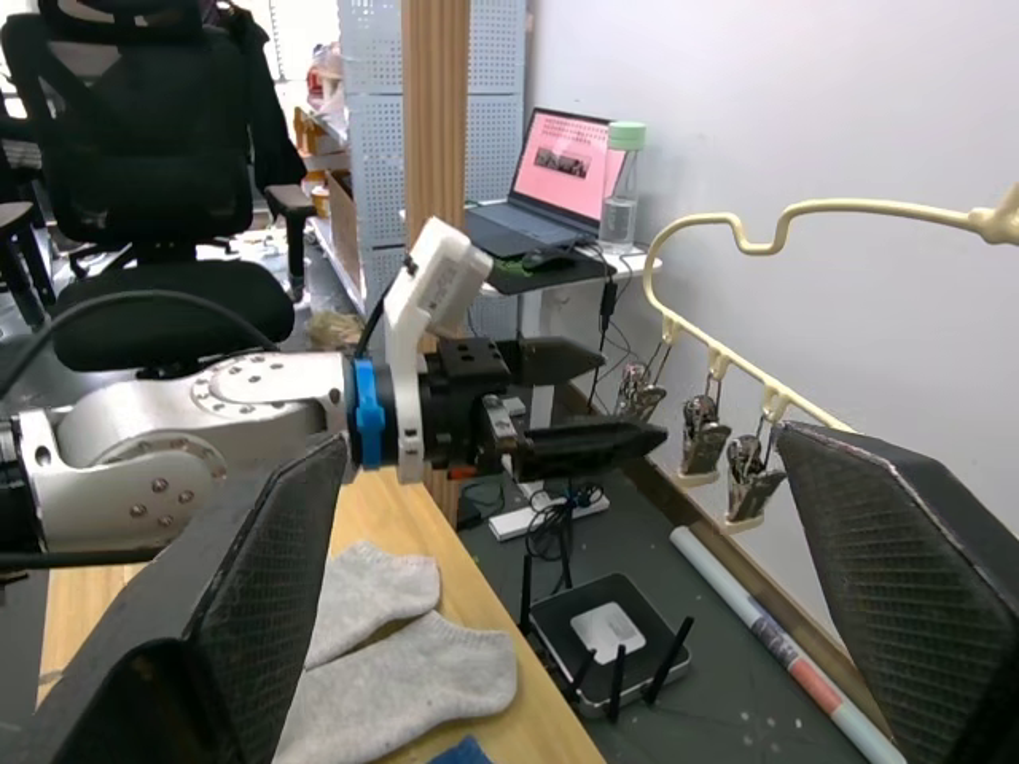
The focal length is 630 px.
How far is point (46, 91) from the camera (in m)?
1.305
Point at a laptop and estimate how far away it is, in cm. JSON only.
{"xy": [553, 150], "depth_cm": 148.9}
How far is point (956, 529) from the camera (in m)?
0.068
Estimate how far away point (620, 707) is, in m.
1.076
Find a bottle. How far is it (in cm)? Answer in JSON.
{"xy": [624, 134], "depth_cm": 125.1}
